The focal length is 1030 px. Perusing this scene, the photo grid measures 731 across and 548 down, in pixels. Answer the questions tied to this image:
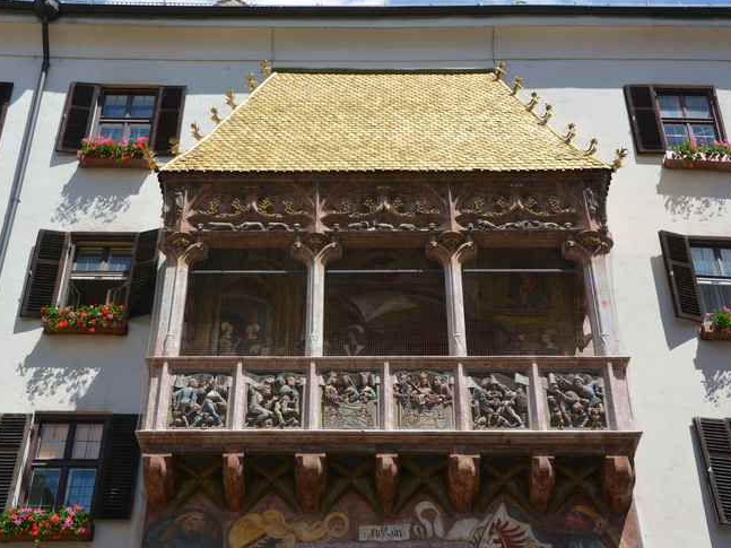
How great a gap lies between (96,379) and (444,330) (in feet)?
16.7

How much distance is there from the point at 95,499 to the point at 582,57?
454 inches

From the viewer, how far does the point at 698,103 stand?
18.2 m

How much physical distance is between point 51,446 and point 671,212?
1003cm

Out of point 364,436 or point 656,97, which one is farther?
point 656,97

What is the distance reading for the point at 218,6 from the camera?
18.8m

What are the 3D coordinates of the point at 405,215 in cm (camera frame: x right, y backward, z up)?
(56, -1460, 84)

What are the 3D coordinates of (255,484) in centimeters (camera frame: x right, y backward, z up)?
(-137, -1281, -262)

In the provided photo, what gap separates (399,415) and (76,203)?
691 centimetres

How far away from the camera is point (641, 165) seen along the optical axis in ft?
55.9

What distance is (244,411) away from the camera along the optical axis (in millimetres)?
12709

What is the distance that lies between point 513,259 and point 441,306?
4.29 ft

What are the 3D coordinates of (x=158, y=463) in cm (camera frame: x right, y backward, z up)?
(-251, -1242, -230)

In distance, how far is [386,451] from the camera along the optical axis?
12427 millimetres

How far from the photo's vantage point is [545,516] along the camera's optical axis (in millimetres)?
12729

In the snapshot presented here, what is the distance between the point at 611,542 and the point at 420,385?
9.84 feet

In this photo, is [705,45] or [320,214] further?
[705,45]

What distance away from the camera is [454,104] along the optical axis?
16956 mm

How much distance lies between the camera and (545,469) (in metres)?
12.4

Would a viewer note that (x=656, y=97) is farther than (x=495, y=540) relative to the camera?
Yes

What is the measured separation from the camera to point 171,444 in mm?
12484
